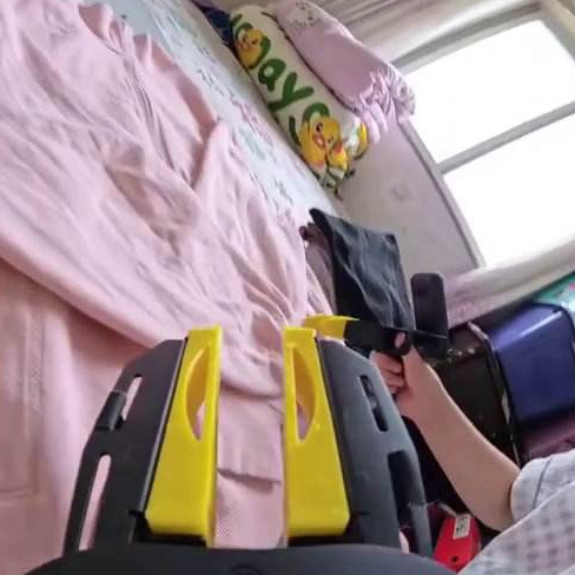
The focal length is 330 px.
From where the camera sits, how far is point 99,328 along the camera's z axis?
204mm

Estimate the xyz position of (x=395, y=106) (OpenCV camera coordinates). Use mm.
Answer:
(546, -897, 1480)

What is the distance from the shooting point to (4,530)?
3.40 inches

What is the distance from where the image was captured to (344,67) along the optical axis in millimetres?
1299

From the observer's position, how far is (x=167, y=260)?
30.8 cm

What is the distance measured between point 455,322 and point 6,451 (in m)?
1.80

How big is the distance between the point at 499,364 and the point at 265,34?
72.73 inches

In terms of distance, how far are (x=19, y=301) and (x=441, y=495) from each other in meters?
1.50

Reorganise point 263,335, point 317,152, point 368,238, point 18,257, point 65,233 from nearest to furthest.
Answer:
point 18,257
point 65,233
point 263,335
point 368,238
point 317,152

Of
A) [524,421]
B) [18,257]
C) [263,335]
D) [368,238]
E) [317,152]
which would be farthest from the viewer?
[317,152]

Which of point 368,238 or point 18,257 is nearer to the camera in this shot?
point 18,257

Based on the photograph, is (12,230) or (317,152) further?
(317,152)

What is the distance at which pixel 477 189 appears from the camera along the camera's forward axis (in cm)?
192.2

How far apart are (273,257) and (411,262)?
1.57 metres

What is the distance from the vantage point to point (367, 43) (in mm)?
1783

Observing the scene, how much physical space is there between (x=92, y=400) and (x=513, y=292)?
1.91 metres

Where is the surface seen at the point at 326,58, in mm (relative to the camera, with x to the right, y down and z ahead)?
(203, -1052, 1326)

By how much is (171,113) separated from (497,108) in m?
2.32

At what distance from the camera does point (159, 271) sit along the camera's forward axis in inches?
11.45

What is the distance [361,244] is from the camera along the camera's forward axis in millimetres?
778

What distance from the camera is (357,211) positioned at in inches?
78.20

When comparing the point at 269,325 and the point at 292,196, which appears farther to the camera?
the point at 292,196

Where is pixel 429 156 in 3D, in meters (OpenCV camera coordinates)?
(0.891, -0.822, 1.897)
